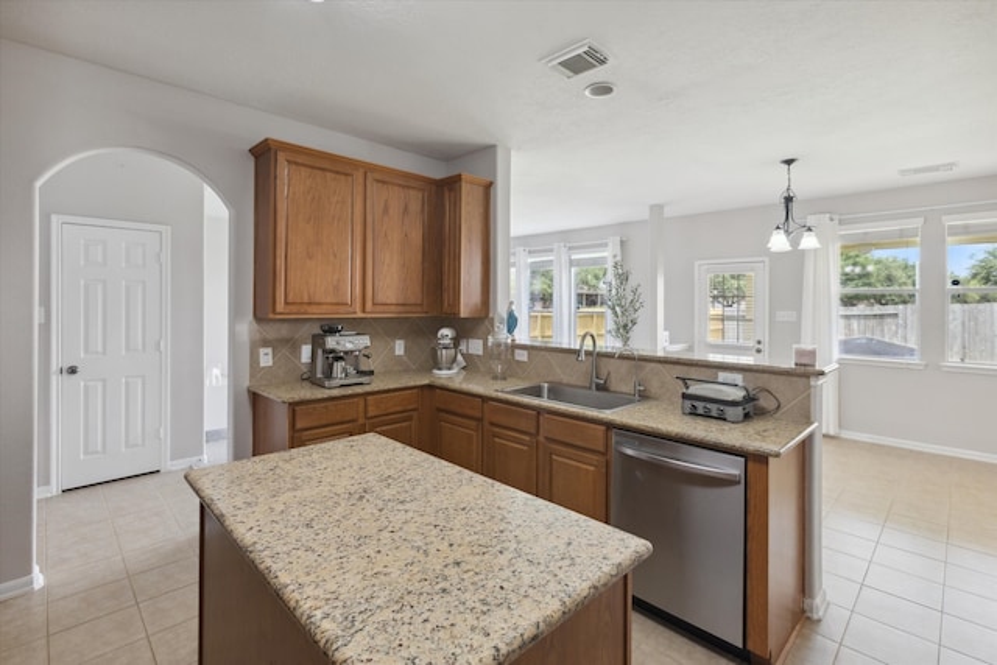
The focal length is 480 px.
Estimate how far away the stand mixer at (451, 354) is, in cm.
372.9
